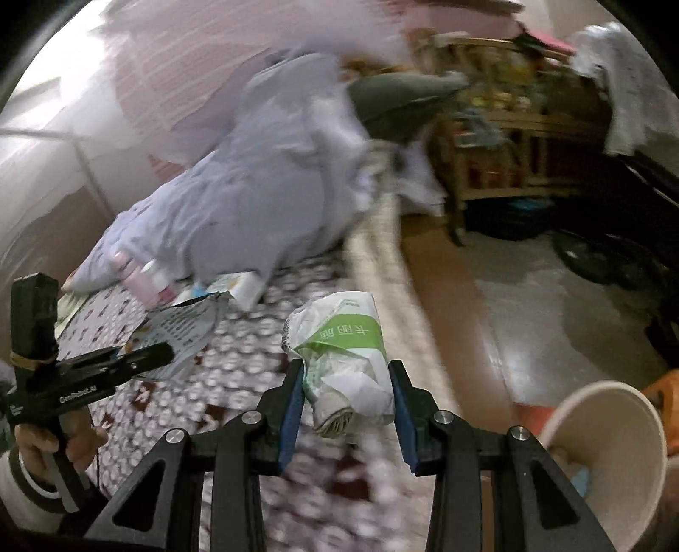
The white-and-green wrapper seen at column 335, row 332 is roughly 35 millimeters across.
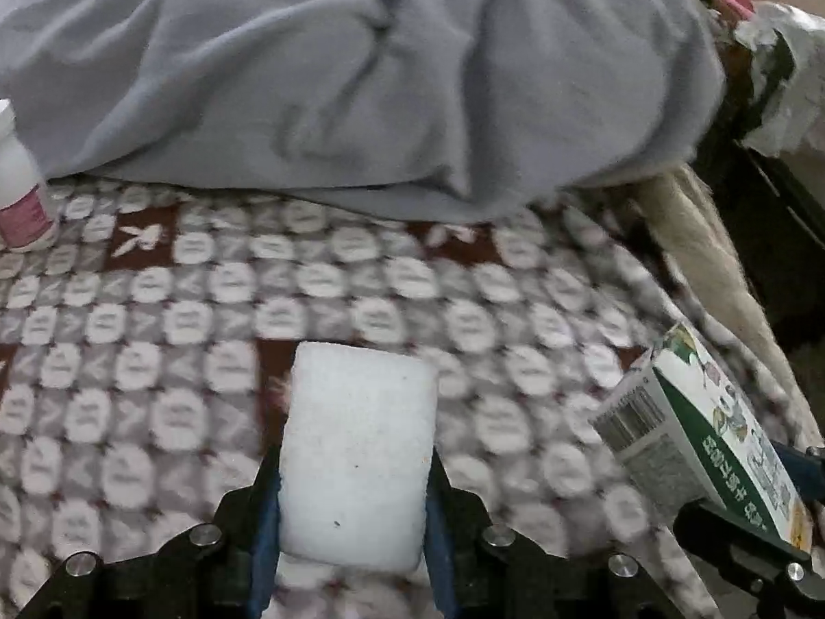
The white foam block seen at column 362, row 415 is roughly 36 millimeters across.
